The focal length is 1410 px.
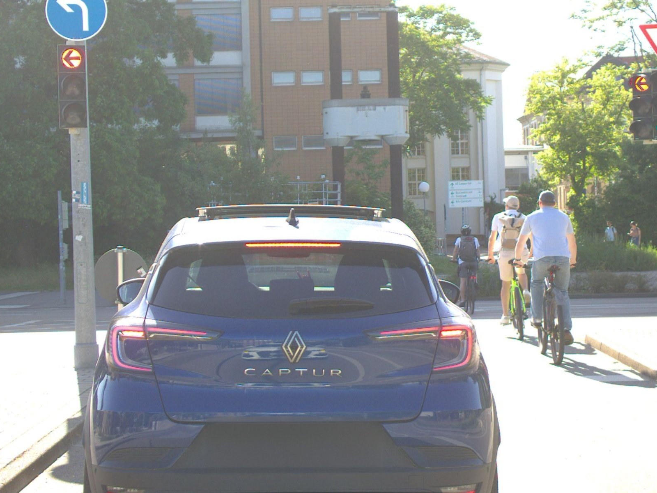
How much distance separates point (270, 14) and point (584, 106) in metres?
18.4

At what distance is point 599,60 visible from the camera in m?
68.7

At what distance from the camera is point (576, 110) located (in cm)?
7599

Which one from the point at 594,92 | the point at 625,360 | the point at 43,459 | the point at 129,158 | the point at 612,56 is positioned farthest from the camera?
the point at 594,92

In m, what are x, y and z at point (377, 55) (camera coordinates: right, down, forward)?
(2.76, -10.74, 79.53)

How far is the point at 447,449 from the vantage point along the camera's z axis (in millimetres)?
5652

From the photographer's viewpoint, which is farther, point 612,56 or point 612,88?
point 612,88

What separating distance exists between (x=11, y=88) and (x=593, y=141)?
115 feet

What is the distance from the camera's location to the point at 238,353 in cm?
562

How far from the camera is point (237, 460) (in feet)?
18.2

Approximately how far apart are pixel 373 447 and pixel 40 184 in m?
46.4

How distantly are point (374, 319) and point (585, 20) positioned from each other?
64.7 m

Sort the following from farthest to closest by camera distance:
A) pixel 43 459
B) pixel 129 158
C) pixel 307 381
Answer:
pixel 129 158 > pixel 43 459 > pixel 307 381

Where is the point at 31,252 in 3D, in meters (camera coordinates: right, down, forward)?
(-12.05, 0.22, 57.16)

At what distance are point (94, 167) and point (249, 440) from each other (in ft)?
157

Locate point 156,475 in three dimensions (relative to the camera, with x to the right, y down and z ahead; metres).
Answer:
(-0.69, 0.91, 5.63)

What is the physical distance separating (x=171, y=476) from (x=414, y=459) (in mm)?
972

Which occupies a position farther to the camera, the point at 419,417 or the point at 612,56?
the point at 612,56

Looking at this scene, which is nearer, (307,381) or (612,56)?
(307,381)

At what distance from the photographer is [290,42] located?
261 ft

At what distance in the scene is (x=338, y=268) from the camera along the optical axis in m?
5.82

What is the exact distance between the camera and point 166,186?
5455 centimetres

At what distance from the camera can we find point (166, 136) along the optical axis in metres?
64.0
